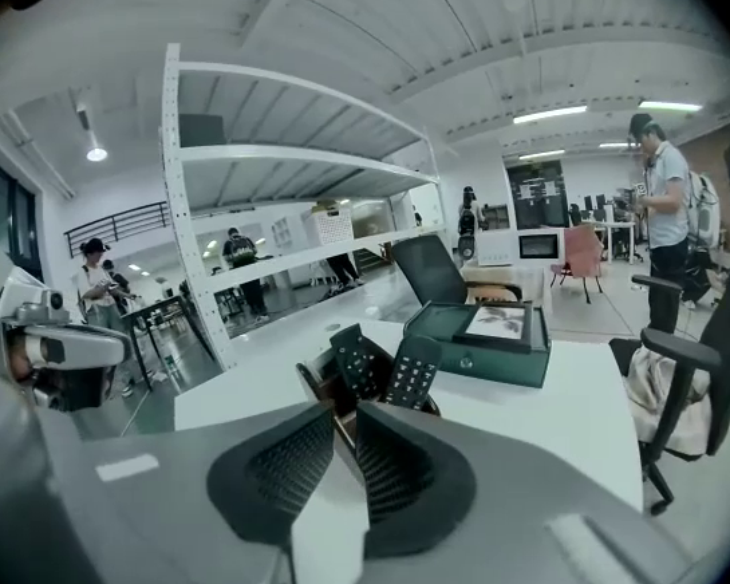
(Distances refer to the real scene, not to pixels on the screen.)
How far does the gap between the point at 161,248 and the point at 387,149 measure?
5.869 metres

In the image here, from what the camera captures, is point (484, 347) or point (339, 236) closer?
point (484, 347)

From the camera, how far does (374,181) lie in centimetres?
138.6

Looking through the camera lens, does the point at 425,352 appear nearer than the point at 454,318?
Yes

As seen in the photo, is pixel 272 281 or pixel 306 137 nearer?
pixel 306 137

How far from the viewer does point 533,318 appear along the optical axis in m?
0.295

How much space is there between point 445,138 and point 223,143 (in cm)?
454.3

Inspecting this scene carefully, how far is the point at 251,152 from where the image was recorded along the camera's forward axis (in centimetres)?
57.3

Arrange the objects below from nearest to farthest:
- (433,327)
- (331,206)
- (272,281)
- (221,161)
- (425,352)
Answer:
1. (425,352)
2. (433,327)
3. (221,161)
4. (331,206)
5. (272,281)

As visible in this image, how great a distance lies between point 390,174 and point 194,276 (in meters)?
1.288

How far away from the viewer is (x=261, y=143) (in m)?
1.130

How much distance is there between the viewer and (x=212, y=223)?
4.608 meters

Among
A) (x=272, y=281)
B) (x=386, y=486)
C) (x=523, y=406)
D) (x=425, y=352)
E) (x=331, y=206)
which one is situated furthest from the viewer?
(x=272, y=281)

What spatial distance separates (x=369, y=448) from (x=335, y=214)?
4.123 feet

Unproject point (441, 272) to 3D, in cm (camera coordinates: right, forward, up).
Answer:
(41.4, 107.4, 10.7)

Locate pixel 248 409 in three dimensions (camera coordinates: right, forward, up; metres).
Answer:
(-0.228, 0.326, -0.232)

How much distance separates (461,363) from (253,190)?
1229 millimetres

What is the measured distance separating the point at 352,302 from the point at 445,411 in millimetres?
1117

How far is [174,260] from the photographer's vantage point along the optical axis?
4.011 m

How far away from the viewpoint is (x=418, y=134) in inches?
60.76

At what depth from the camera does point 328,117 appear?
3.497 feet

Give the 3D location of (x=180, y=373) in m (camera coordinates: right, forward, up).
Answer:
(-1.841, 1.469, -0.801)

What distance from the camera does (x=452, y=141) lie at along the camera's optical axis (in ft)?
11.414
